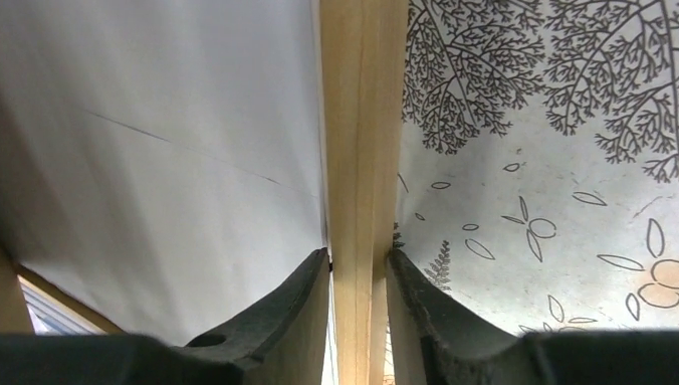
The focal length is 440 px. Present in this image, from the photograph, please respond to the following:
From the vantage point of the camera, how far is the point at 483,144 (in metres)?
0.109

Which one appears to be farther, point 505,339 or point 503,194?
point 503,194

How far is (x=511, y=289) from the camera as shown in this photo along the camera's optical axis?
0.129 metres

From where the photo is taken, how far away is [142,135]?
0.193 m

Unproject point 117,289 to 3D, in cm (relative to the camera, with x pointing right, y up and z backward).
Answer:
(-16.5, -7.2, -32.7)

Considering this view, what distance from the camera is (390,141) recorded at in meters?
0.121

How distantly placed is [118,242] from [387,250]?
202mm

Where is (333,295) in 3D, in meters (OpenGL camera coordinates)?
(-0.002, -0.038, -0.159)

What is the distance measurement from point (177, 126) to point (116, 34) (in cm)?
3.8

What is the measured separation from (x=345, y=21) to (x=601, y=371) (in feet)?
0.303

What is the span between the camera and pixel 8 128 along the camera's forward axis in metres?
0.267

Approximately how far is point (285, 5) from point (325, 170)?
49mm

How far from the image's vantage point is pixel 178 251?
0.780 feet

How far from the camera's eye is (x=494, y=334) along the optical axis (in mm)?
75

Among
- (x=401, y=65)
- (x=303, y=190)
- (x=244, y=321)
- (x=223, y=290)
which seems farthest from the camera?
(x=223, y=290)

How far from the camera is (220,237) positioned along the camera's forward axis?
0.205 m

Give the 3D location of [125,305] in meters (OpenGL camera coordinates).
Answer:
(-0.165, -0.087, -0.340)

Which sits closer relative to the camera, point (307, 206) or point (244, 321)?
point (244, 321)

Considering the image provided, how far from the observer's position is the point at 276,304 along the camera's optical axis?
3.72 inches

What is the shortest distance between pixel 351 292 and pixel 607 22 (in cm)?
11.0

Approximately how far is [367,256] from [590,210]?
0.218 feet

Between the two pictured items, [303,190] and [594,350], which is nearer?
[594,350]

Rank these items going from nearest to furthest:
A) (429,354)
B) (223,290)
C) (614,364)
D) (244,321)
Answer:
(614,364)
(429,354)
(244,321)
(223,290)
